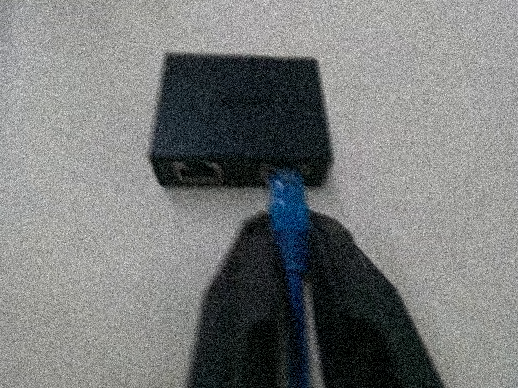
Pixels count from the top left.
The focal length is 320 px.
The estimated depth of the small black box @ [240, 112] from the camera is 10.7 centimeters.
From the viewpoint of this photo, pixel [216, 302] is 6.3 centimeters away.
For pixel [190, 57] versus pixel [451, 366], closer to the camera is pixel [451, 366].
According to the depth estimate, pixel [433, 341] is 9.5 centimeters from the camera.
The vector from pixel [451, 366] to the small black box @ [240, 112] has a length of 10.1 centimeters.
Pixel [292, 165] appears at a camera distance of 10.4 centimeters.
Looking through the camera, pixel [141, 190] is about 11.1 centimeters away.
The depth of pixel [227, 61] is 11.7 centimeters.
